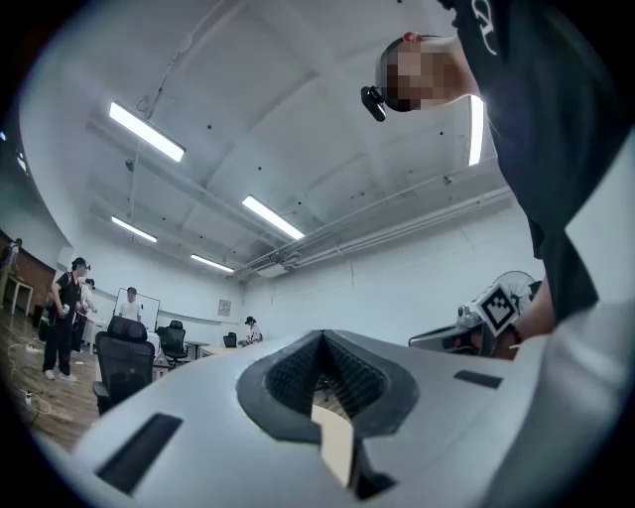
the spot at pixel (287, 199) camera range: 3.1 m
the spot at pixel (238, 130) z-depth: 1.8 m
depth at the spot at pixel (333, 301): 3.4 m
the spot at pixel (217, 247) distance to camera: 4.1 m
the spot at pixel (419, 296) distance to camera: 2.5 m
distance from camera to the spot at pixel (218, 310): 4.6 m
